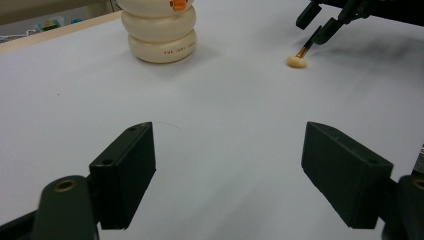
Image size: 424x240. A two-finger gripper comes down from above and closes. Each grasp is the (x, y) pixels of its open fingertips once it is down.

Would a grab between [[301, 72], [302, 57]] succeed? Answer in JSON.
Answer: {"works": false, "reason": "blocked"}

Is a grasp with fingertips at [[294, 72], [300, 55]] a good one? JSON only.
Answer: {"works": false, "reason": "blocked"}

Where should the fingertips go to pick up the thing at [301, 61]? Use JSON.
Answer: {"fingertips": [[279, 59], [314, 67]]}

